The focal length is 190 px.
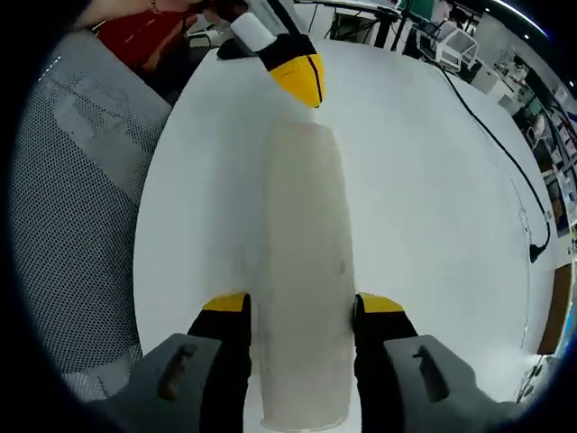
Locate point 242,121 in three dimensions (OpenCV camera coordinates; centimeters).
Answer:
(-6.1, -10.1, 18.7)

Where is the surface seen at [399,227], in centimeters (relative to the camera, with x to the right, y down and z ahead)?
(8.9, 1.3, 14.8)

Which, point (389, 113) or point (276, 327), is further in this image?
point (389, 113)

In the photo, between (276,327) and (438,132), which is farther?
(438,132)

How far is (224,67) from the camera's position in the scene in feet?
0.796

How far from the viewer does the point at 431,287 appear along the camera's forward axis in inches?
5.10

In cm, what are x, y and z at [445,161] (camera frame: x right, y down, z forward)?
(18.5, -6.3, 17.9)

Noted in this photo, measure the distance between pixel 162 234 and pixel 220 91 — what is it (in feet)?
0.661

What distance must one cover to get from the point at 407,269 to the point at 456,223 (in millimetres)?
88

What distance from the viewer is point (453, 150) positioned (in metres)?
0.188

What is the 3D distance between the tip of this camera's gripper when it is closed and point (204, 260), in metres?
0.087

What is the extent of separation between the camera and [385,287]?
0.131m

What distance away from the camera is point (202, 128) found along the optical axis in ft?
0.606

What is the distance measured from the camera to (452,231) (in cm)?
14.8

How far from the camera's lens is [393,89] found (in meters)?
0.225

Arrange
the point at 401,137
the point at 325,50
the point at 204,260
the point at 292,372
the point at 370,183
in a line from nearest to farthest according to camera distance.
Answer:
the point at 292,372 → the point at 204,260 → the point at 370,183 → the point at 401,137 → the point at 325,50

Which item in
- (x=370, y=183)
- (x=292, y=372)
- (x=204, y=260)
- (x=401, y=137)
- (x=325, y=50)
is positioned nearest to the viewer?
(x=292, y=372)

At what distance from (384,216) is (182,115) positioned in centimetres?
26.5

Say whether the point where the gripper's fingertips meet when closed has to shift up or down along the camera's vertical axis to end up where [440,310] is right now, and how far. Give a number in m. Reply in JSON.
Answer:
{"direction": "down", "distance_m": 0.035}

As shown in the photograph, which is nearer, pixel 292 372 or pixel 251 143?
pixel 292 372

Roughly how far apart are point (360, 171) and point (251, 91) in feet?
0.569

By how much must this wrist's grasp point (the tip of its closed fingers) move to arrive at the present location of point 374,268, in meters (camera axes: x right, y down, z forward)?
(0.049, -0.012, 0.009)

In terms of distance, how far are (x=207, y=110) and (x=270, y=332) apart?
0.243 metres

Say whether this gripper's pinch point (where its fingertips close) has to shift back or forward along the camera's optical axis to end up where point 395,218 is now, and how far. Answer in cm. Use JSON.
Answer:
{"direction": "forward", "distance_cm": 2.3}

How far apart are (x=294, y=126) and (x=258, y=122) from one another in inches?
2.20

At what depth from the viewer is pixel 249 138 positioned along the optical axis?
6.99 inches

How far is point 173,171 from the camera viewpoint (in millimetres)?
164
